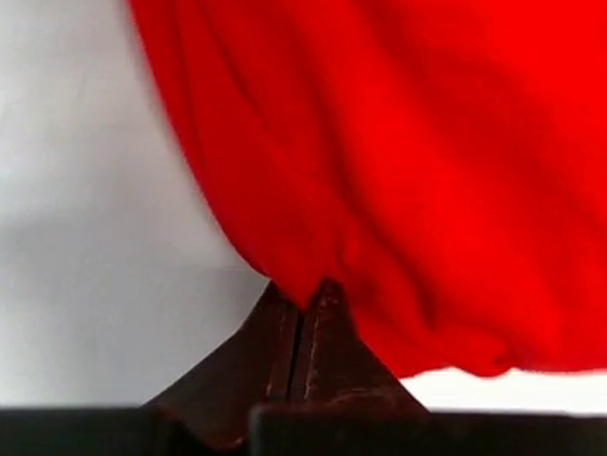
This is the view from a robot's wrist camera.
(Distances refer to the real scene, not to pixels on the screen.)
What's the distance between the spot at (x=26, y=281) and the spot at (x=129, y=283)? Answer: 2.0 cm
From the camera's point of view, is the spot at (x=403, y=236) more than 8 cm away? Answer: yes
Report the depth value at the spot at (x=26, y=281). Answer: 13.5 cm
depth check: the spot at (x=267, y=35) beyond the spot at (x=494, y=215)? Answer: no
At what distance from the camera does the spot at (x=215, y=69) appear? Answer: 12.8 cm
